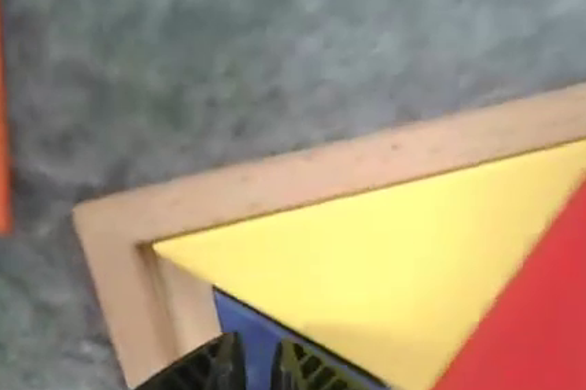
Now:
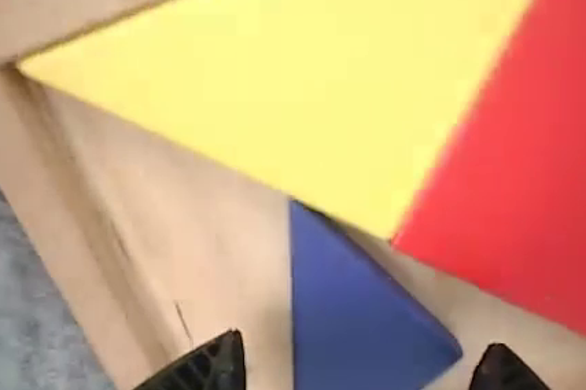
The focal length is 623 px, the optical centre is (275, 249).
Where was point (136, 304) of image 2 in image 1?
out of view
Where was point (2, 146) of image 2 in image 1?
[119, 308]
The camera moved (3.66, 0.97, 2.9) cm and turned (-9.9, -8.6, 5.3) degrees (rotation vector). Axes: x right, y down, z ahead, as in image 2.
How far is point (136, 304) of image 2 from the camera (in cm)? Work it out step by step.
Match in image 1: out of view, so can't triangulate
Estimated depth ~ 13.5 cm
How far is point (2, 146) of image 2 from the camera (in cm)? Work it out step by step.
Match in image 1: (119, 308)
Lens distortion: small
With the camera's turn undone = (119, 308) rotated by (9.9, 8.6, -5.3) degrees = (217, 209)
Disparity in x = 217 - 2 = 215 px
Pixels from centre = 217 - 275 = -58 px
Depth = (focal length * move right - pixels from centre * move ahead) / disparity = (623 * 3.66 - (-58) * 2.9) / 215 = (2280.18 - (-168.2)) / 215 = 2448.38 / 215 = 11.4 cm
